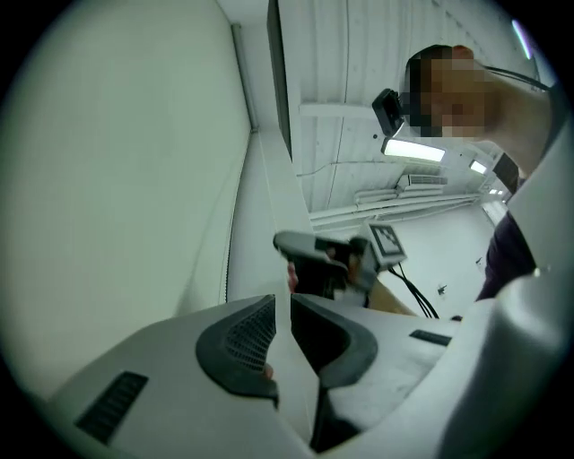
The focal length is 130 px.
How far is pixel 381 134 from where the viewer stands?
106.9 cm

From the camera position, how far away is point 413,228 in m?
1.72

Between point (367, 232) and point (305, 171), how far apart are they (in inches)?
54.87

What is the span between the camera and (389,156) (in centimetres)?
128.0

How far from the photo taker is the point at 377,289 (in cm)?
17.0

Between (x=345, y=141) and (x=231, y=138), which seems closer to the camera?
(x=231, y=138)

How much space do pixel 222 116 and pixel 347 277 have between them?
0.52 metres

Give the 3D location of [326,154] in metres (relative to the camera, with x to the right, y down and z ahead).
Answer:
(0.415, -0.770, 1.255)

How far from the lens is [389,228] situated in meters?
0.17

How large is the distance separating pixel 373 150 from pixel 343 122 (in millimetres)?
506

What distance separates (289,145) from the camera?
1.08 m

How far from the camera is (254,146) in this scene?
2.207 feet

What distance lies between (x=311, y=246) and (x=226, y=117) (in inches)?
19.31

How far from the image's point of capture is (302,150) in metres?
1.21

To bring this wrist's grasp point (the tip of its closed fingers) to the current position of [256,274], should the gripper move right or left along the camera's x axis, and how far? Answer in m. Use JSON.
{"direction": "left", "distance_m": 0.080}

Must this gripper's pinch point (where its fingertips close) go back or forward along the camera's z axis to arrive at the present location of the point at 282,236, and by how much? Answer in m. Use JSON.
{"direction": "forward", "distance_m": 0.070}

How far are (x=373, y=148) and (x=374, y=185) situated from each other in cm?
57.5

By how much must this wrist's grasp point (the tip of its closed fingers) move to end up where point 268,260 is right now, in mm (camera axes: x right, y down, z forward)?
(-52, 23, 218)

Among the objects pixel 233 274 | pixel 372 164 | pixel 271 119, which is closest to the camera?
pixel 233 274

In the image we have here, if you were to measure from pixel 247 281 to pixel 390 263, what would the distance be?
287mm

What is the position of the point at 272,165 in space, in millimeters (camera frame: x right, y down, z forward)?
(-61, -276, 546)

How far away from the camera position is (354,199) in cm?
163.2

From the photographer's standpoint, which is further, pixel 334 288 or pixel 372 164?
pixel 372 164

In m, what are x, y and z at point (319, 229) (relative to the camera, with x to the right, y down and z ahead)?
(0.446, -0.007, 1.778)

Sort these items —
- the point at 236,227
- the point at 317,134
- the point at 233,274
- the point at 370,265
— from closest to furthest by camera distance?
1. the point at 370,265
2. the point at 233,274
3. the point at 236,227
4. the point at 317,134

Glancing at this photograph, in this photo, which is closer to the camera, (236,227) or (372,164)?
(236,227)

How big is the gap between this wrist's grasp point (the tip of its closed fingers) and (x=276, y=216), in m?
0.30
